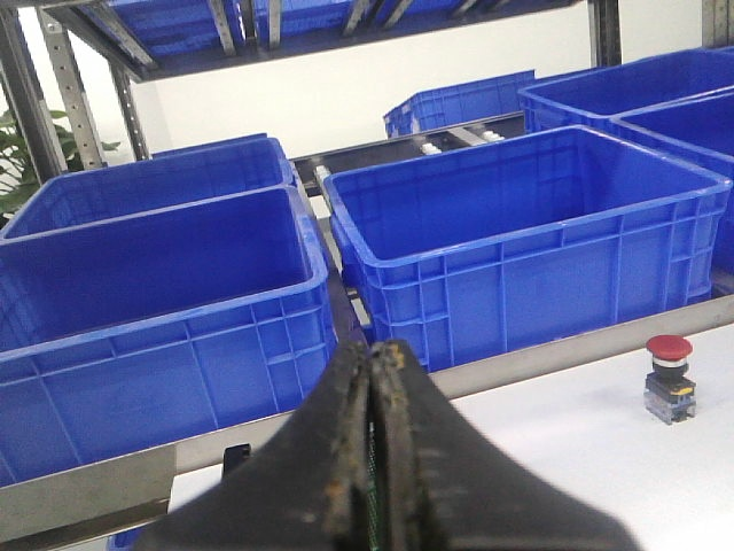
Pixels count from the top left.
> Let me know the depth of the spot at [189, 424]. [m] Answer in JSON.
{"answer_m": 0.593}
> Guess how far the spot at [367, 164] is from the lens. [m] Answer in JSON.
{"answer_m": 1.485}
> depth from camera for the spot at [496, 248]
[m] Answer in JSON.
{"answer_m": 0.590}
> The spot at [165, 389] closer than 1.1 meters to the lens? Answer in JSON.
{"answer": true}
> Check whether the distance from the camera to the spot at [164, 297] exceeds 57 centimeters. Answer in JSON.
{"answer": true}
